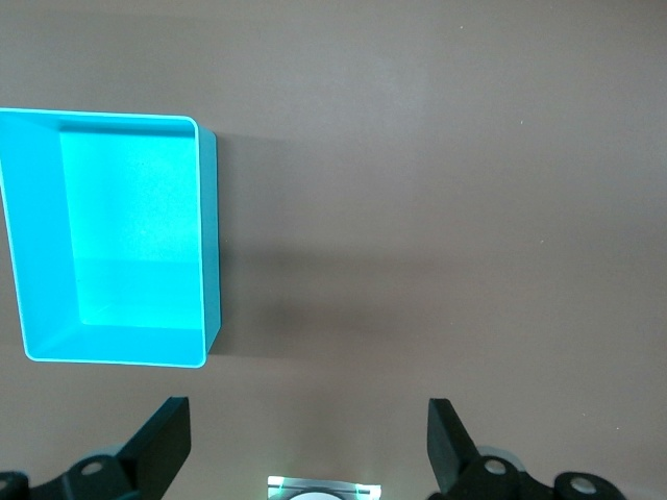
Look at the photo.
Operator: Which lies at a shorter distance from the camera: the spot at pixel (120,396) or the spot at pixel (19,30)?
Robot: the spot at pixel (19,30)
Operator: Identify the one closer to the camera: the spot at pixel (340,432) or the spot at pixel (26,331).
Robot: the spot at pixel (26,331)
Operator: Measure how far the spot at pixel (26,331) and the spot at pixel (19,30) are from each other. Report lengths in inches.
Robot: 15.7 inches
Operator: How far apart, point to point, are the bin at (109,250) and the spot at pixel (120,396)? Report lengths in inches.
Robot: 9.8 inches
Operator: the depth at the bin at (109,250)? Report lengths in inches.
Robot: 23.8 inches
Operator: What's the depth to the spot at pixel (355,425)? Report lengths in inches.
Robot: 26.6 inches
Operator: How far away does the spot at pixel (610,245) sit from the point where this was shot? Report lengths in inches.
Robot: 23.6 inches
